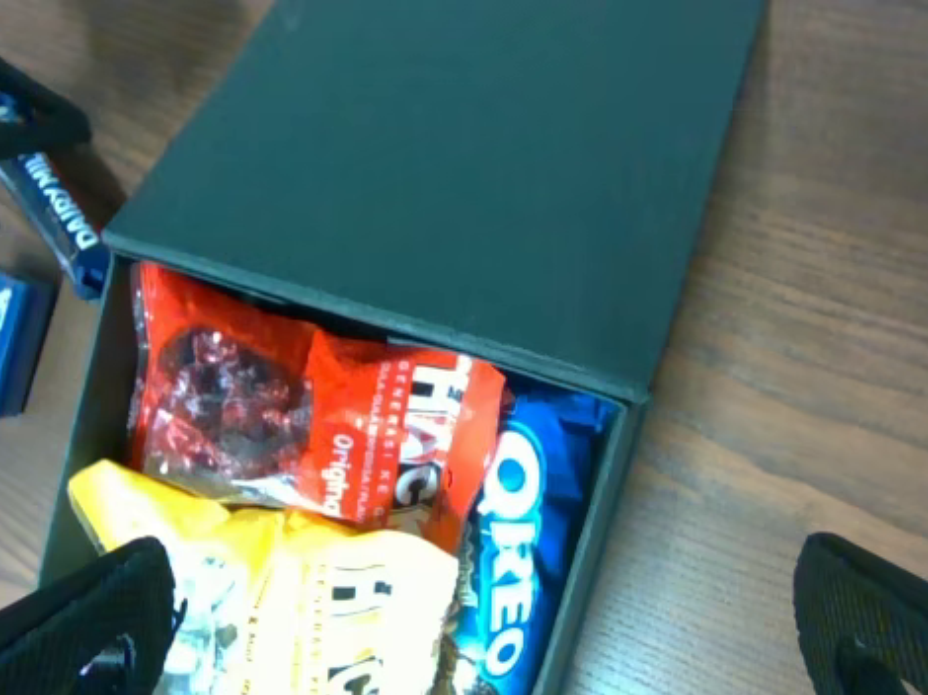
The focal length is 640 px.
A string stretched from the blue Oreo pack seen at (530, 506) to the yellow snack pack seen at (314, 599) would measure 0.079 metres.
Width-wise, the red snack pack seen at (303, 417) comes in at 0.069 metres.
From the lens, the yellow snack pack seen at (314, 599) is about 0.214 metres away.
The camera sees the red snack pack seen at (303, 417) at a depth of 0.238 metres.
